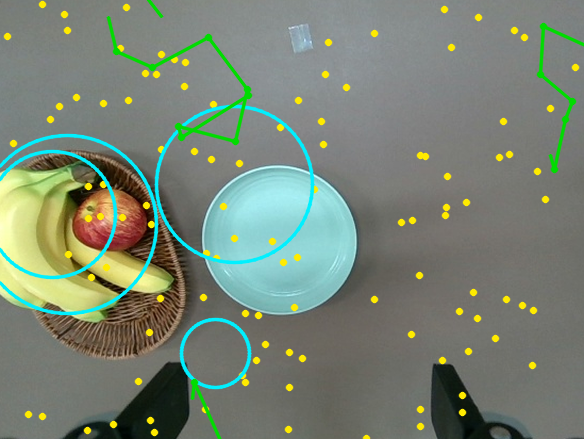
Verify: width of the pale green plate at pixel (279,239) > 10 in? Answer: No.
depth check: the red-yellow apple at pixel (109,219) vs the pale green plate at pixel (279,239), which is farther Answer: The pale green plate.
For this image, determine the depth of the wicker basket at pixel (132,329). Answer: 22.3 in.
